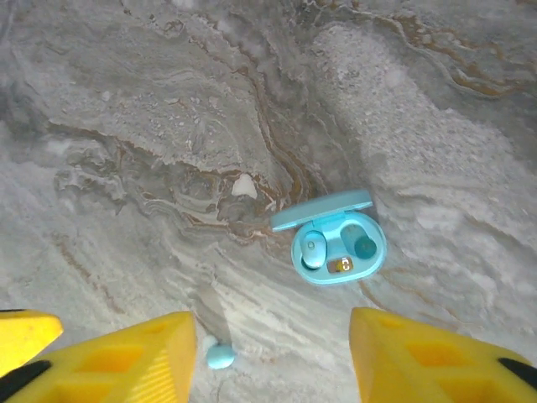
gripper aperture needed for the case?
5.7 centimeters
Which is farther out, the counter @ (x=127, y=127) or the seated earbud @ (x=312, y=249)?
the counter
Check the length of the seated earbud @ (x=312, y=249).
2.3 centimeters
how wide would u say the seated earbud @ (x=312, y=249) is
1.5 centimeters
Distance of the loose earbud @ (x=219, y=356) from the lens?
23.6 centimeters
dist the loose earbud @ (x=219, y=356) to the counter?
21.6 centimeters
